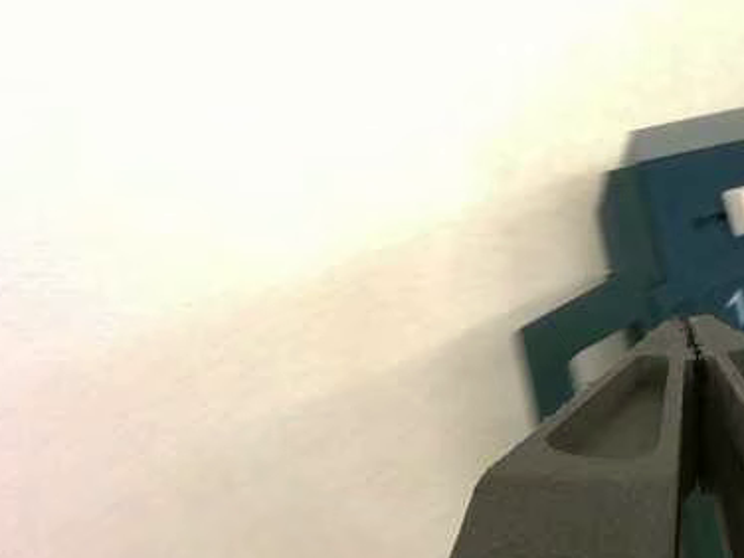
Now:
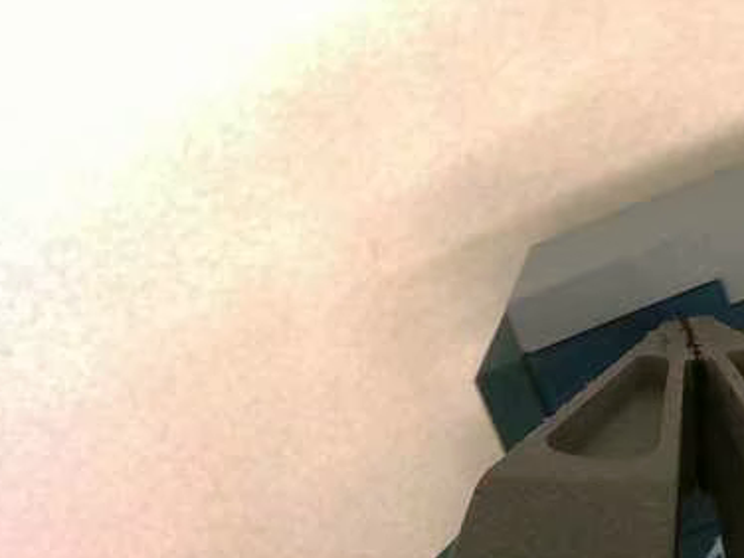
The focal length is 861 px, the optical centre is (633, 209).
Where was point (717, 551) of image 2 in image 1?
[735, 296]
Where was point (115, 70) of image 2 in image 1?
[358, 32]
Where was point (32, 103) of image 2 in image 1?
[299, 45]
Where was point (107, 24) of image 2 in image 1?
[360, 4]
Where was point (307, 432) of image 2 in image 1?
[432, 292]
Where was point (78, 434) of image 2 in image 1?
[271, 268]
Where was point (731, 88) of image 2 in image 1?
out of view
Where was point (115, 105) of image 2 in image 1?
[353, 54]
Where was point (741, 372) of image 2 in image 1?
on the gripper
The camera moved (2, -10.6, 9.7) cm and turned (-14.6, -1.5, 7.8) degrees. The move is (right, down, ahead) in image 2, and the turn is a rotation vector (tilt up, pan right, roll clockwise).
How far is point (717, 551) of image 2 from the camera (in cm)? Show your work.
Match in image 1: (735, 296)
Lens distortion: small
With the camera's turn undone = (735, 296) rotated by (14.6, 1.5, -7.8) degrees = (755, 59)
Disparity in y = 59 - 551 = -492 px
Pixels from centre = 59 - 209 = -150 px
Depth = (focal length * move down - pixels from centre * move ahead) / disparity = (861 * (-10.6) - (-150) * 9.7) / (-492) = (-9126.6 - (-1455)) / (-492) = -7671.6 / (-492) = 15.6 cm
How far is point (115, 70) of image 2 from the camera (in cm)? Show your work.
Match in image 1: (358, 32)
Lens distortion: small
With the camera's turn undone = (358, 32) rotated by (14.6, 1.5, -7.8) degrees = (322, -169)
Disparity in y = -169 - 70 = -239 px
Pixels from centre = -169 - 209 = -378 px
Depth = (focal length * move down - pixels from centre * move ahead) / disparity = (861 * (-10.6) - (-378) * 9.7) / (-239) = (-9126.6 - (-3666.6)) / (-239) = -5460 / (-239) = 22.8 cm
